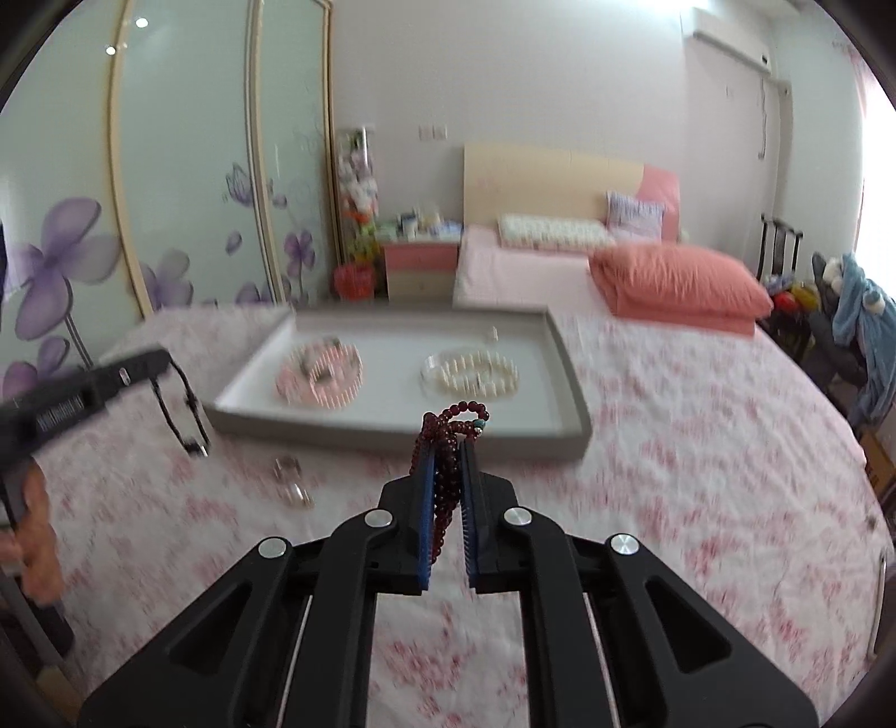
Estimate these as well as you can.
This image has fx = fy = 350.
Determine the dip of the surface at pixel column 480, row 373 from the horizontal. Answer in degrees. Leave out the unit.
5
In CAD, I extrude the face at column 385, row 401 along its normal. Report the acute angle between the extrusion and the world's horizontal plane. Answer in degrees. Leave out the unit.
89
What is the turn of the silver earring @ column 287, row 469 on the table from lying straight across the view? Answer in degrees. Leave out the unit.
58
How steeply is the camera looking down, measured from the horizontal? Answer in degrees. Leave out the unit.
34
